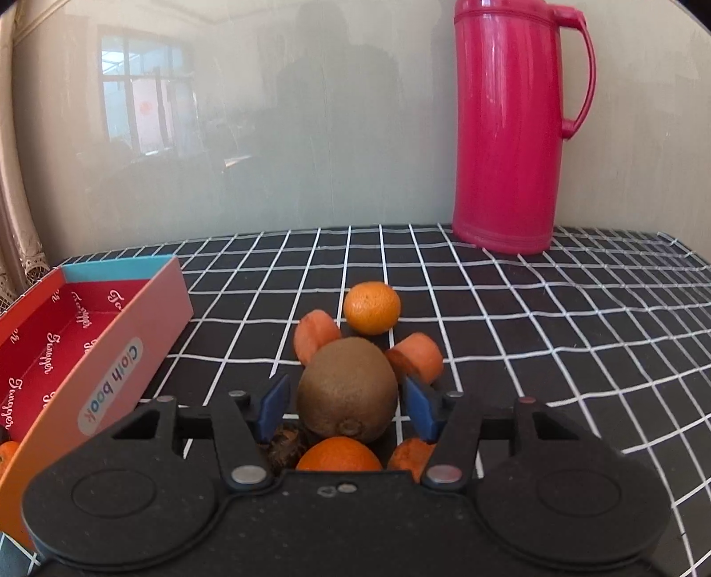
I need to know: is the tangerine at column 371, row 307 nearer the camera than the pink thermos at column 511, row 129 is? Yes or no?
=> yes
I need to know: is the dark dried fruit at column 285, row 444 nearer the camera than the black checked tablecloth at column 556, row 311 is? Yes or no?
=> yes
I need to know: is the brown kiwi at column 348, row 391 nearer the camera than the spot at column 125, row 343 is? Yes or no?
=> yes
I need to know: is the red-lined box at column 76, row 337 nearer the camera than the spot at column 230, row 168 is? Yes or no?
=> yes
I need to know: is the spot at column 292, row 323 nearer the camera than the spot at column 530, row 476 is? Yes or no?
=> no
